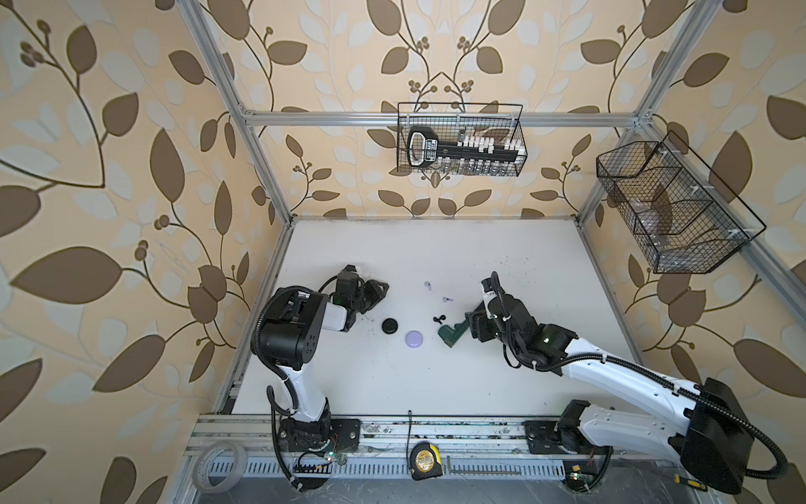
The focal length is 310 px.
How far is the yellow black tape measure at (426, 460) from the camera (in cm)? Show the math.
True size ≈ 7.4 cm
Edges: (409, 460), (442, 460)
Size in the image = 442 − 409 = 33 px
Distance = focal length × true size / size in the image = 310 × 7.4 / 33 = 69.5 cm
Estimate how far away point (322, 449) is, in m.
0.726
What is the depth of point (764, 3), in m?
0.649
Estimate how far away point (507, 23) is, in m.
0.765
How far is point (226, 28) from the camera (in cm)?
77.9
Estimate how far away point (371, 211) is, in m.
1.235
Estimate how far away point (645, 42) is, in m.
0.790
